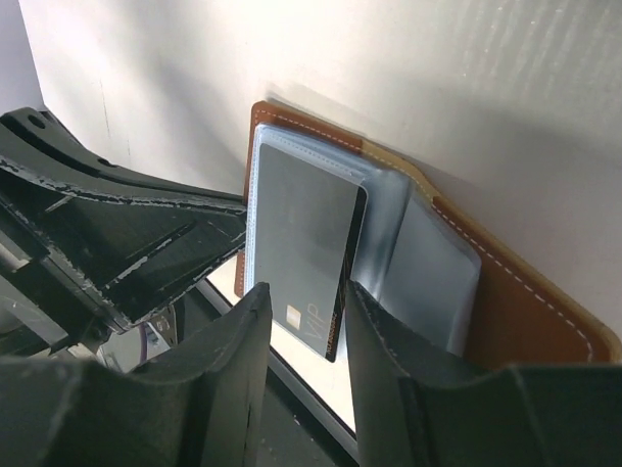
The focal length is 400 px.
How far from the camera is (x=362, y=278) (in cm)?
15.1

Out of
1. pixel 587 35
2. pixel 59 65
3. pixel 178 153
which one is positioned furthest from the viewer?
pixel 59 65

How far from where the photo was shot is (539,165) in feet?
0.34

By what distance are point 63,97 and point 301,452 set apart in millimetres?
394

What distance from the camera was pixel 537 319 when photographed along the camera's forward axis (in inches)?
4.58

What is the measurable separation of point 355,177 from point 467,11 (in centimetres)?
5.7

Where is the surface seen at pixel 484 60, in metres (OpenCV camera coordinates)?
(0.046, -0.046, 0.107)

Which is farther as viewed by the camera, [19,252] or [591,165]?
[19,252]

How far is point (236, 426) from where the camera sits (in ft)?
0.26

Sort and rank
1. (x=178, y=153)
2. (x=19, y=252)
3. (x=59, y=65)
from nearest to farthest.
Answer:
(x=19, y=252)
(x=178, y=153)
(x=59, y=65)

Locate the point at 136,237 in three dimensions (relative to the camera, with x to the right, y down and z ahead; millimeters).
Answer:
(-78, 2, 177)

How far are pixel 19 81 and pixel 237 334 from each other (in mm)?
547

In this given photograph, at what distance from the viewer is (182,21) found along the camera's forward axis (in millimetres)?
209

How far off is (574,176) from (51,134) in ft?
0.62

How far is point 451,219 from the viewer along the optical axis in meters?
0.13

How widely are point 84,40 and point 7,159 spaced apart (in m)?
0.22

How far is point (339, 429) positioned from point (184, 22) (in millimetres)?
235

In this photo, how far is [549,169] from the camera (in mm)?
103

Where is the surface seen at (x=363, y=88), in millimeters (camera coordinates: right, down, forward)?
(18, -50, 138)

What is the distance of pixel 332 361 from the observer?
181 mm

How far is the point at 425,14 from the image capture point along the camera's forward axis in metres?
0.12

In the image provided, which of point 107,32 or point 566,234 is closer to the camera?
point 566,234

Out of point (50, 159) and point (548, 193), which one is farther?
point (50, 159)
